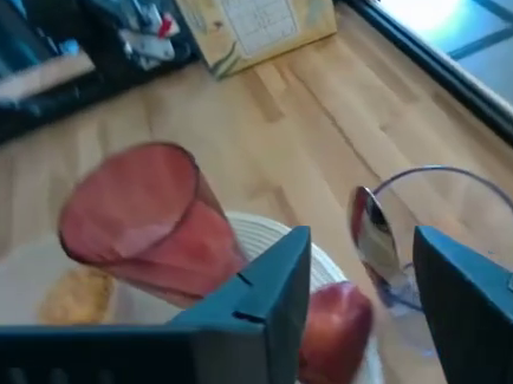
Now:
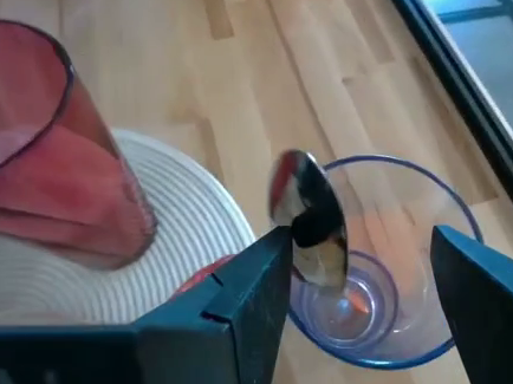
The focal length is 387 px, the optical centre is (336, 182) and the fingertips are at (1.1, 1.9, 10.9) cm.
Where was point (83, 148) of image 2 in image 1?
[211, 219]
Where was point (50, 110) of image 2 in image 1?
[185, 196]
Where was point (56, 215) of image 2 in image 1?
[195, 273]
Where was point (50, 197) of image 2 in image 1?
[190, 260]
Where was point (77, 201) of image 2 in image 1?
[206, 261]
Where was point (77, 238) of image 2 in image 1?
[207, 289]
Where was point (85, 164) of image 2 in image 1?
[212, 230]
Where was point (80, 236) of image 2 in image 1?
[209, 288]
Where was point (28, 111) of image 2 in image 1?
[161, 206]
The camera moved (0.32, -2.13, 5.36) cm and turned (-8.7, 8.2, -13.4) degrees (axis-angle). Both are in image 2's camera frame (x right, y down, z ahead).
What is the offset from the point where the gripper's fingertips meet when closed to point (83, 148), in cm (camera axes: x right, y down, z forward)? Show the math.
In image 1: (211, 219)
Lens distortion: small
Corrected for the turn = (211, 219) rotated by (8.7, -8.2, 13.4) degrees = (148, 122)
Shift in x = 148 - 83 = 65 px
Pixels from centre = 148 - 336 = -188 px
Depth = (focal length × move right - pixels from centre × move ahead) / shift = (387 × 0.32 - (-188) × 5.36) / 65 = (123.84 - (-1007.68)) / 65 = 1131.52 / 65 = 17.4 cm
Right of the camera = (x - centre x) × depth / focal length = (83 - 336) × 17.4 / 387 = -11.4 cm
Down from the camera = (y - centre y) × depth / focal length = (148 - 182) × 17.4 / 387 = -1.5 cm
From the fingertips = (right, down, depth) - fingertips = (-11.4, -1.5, 17.4) - (1.1, 1.9, 10.9) = (-12.5, -3.4, 6.5) cm
If I closed now, would that point be between the fingertips? no
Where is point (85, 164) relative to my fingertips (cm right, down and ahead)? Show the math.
In image 1: (212, 230)
Lens distortion: small
Corrected for the turn = (212, 230) rotated by (8.7, -8.2, 13.4) degrees = (147, 134)
Shift in x = 147 - 85 = 62 px
Pixels from centre = 147 - 336 = -189 px
Depth = (focal length × move right - pixels from centre × move ahead) / shift = (387 × 0.32 - (-189) × 5.36) / 62 = (123.84 - (-1013.04)) / 62 = 1136.88 / 62 = 18.3 cm
Right of the camera = (x - centre x) × depth / focal length = (85 - 336) × 18.3 / 387 = -11.9 cm
Down from the camera = (y - centre y) × depth / focal length = (164 - 182) × 18.3 / 387 = -0.9 cm
From the fingertips = (right, down, depth) - fingertips = (-11.9, -0.9, 18.3) - (1.1, 1.9, 10.9) = (-13.0, -2.8, 7.4) cm
If I closed now, would that point be between the fingertips? no
